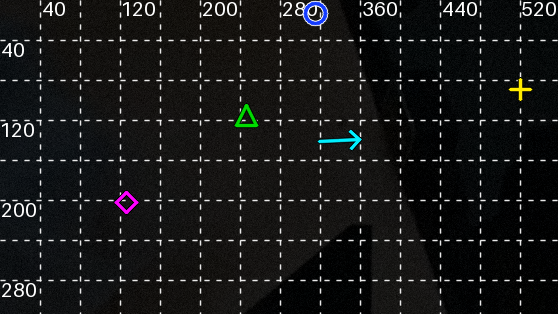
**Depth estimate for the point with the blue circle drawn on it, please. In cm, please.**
43.2 centimetres

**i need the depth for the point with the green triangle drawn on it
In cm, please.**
38.7 centimetres

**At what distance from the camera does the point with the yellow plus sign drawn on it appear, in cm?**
127.9 centimetres

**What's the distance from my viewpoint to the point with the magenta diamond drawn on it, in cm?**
35.8 centimetres

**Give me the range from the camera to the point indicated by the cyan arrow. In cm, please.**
37.1 centimetres

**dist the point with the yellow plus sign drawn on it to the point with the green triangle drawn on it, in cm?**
106.2 centimetres

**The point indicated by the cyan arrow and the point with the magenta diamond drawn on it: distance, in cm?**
14.1 centimetres

